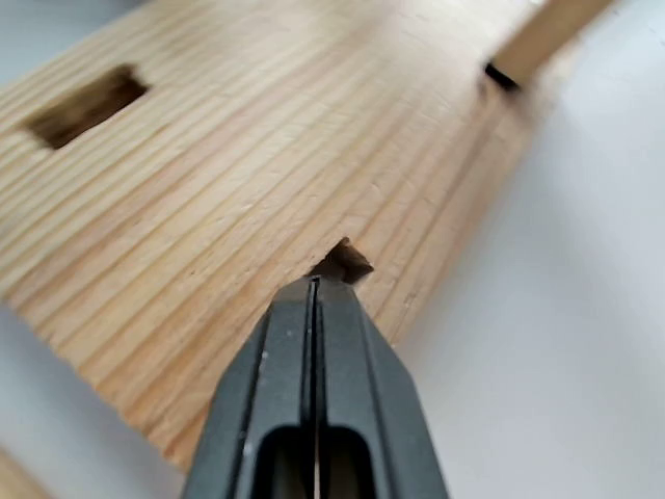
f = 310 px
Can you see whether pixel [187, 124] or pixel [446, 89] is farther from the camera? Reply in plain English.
That would be pixel [446, 89].

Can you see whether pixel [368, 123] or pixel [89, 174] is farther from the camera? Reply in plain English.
That would be pixel [368, 123].

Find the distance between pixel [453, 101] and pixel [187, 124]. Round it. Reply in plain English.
Roughly 0.11 m.

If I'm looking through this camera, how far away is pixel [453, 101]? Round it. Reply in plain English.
0.14 m.

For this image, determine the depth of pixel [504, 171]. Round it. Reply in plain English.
0.13 m.

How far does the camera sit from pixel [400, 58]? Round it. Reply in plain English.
It's about 0.15 m away.

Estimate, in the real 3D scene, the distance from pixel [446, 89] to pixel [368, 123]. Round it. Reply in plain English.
roughly 0.05 m

